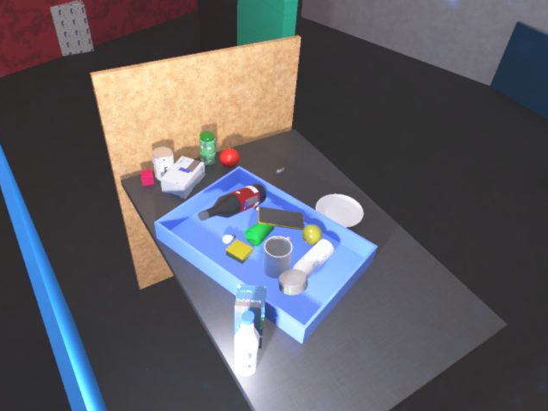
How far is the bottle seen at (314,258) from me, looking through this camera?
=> Looks like 143 centimeters.
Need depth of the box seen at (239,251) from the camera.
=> Estimated at 147 centimeters.
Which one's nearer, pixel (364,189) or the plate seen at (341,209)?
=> Closer: the plate seen at (341,209)
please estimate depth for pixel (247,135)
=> 199 centimeters or so.
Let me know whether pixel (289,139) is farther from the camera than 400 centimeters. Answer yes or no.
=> no
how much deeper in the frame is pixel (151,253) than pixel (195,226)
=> It's 55 centimeters farther away.
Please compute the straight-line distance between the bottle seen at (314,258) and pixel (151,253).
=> I get 98 centimeters.
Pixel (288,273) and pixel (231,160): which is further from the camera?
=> That's pixel (231,160).
